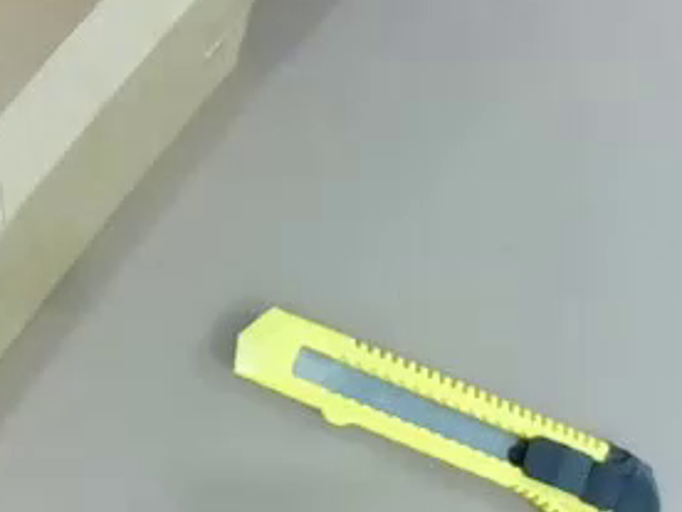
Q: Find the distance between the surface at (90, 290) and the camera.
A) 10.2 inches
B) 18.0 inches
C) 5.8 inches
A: A) 10.2 inches
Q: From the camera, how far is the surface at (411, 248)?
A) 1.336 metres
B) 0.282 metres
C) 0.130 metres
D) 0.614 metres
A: B) 0.282 metres
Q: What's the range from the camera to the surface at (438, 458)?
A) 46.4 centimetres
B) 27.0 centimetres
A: B) 27.0 centimetres
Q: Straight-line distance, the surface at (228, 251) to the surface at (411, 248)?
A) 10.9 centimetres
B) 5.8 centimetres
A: B) 5.8 centimetres
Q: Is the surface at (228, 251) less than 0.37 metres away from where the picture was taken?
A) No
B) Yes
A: B) Yes
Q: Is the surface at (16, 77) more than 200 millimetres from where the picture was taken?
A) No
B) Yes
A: B) Yes
